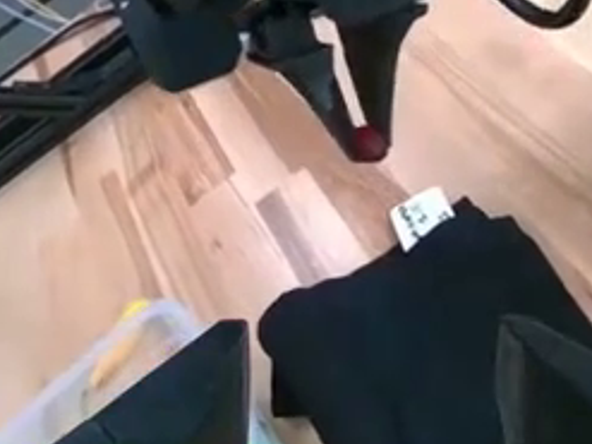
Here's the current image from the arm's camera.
From where this photo was taken, how far away is the spot at (473, 54)?
about 538 millimeters
Is the spot at (408, 190) out past 600 millimeters from the camera? Answer yes or no.
no
Compute the depth of the spot at (130, 373) in camera coordinates.
about 431 millimeters
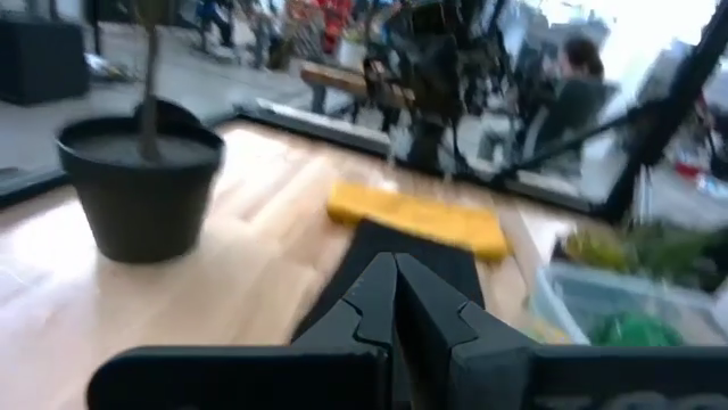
From where this photo was taken, how far away is the spot at (373, 277)?
about 87 millimeters
Is the spot at (456, 338) out past 120 millimeters from the camera? Answer yes or no.
no
Compute the depth of the spot at (71, 177) in camera coordinates.
about 259 millimeters
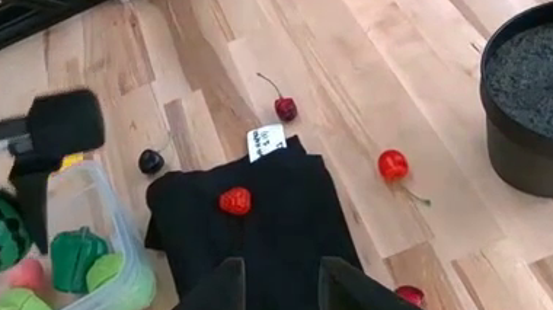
From where this photo was taken, how far away is the spot at (242, 40)?
about 539 millimeters
Is the spot at (252, 130) out past 300 millimeters from the camera? Answer yes or no.
yes
Compute the depth of the spot at (492, 114) in camera coordinates.
about 324 millimeters
